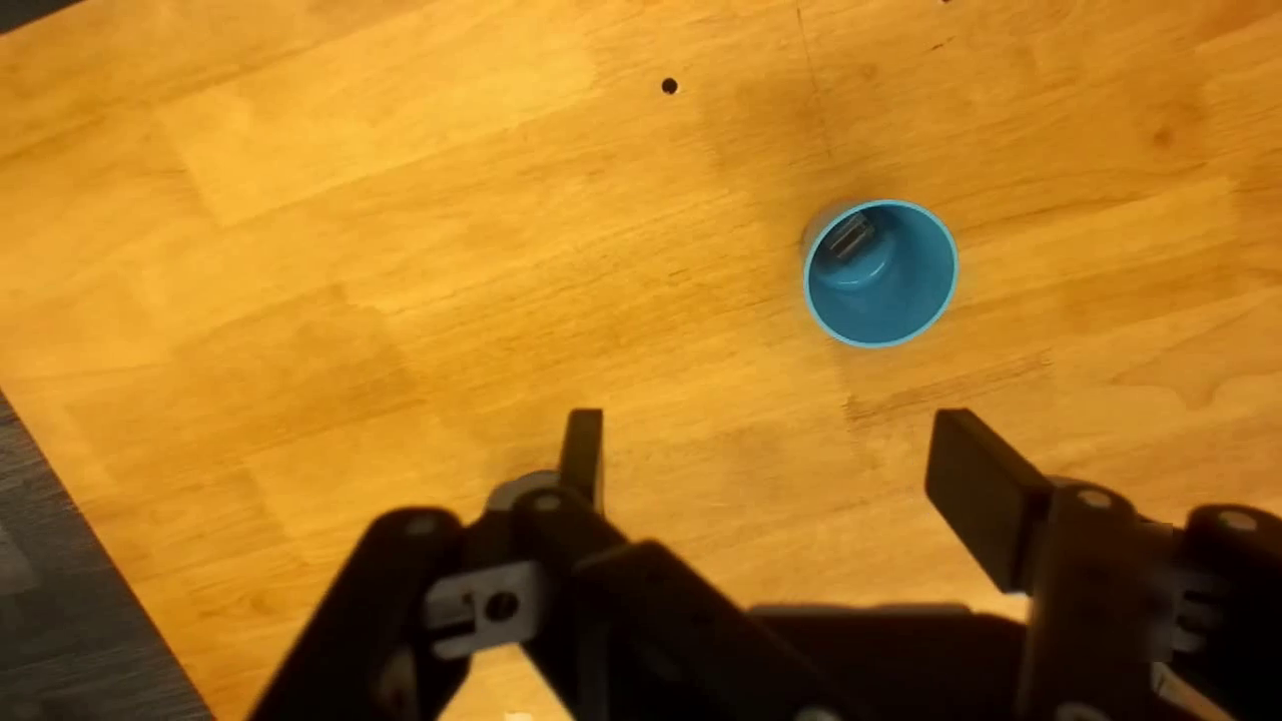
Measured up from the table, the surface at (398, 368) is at zero centimetres.
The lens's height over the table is forty-seven centimetres.
